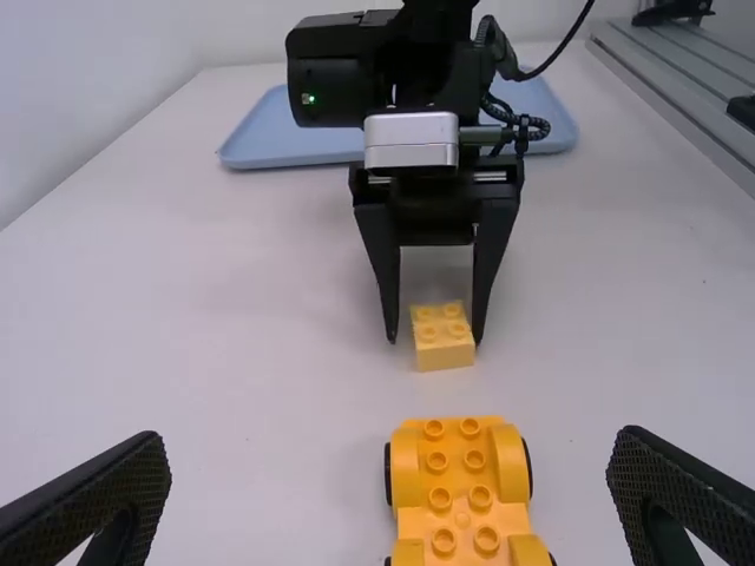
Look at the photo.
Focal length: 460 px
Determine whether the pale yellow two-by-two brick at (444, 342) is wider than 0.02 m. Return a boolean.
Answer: true
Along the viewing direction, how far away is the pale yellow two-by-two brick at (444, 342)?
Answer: 0.255 m
